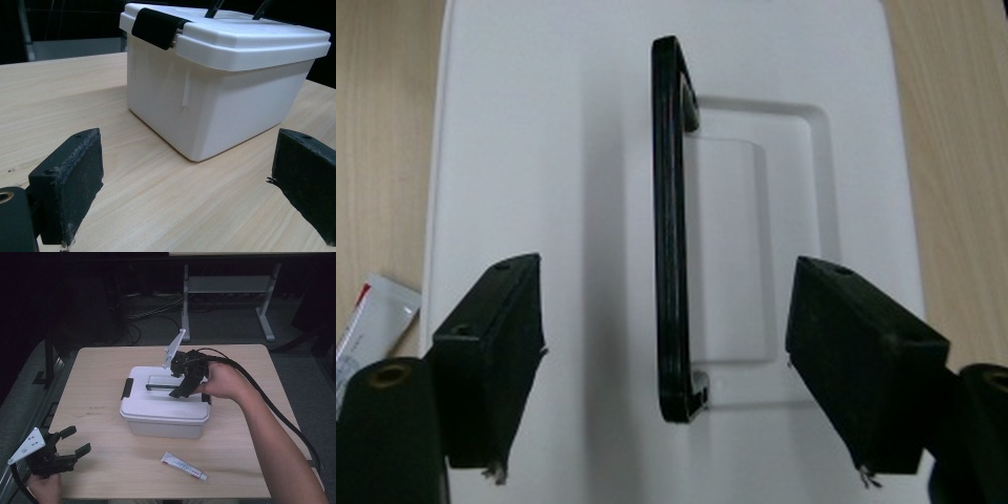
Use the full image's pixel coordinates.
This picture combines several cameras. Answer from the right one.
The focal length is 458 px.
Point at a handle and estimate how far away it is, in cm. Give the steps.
Location: (667, 210)
Edges: (673, 36), (684, 422)
Size in the image = sqrt((684 - 673)^2 + (422 - 36)^2) = 386 px
Real size: about 9.9 cm
Distance = focal length * real size / size in the image = 458 * 9.9 / 386 = 11.7 cm
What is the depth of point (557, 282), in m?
0.15
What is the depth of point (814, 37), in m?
0.18
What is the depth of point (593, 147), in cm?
15.7
